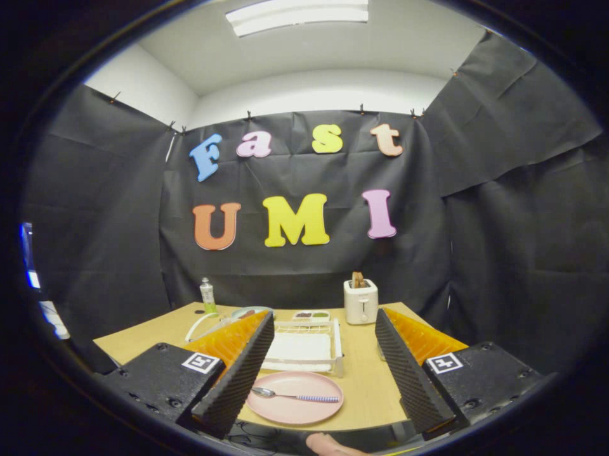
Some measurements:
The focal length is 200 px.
Figure out whether the small bottle at <207, 295> or pixel <391, 183> is nearer the camera. -> small bottle at <207, 295>
Let me know the depth of the white toaster at <360, 301>. Give it in mm. Leave out the unit. -> 688
Figure out whether the wooden table at <365, 373> or the white dish rack at <305, 346> is nearer the camera. -> wooden table
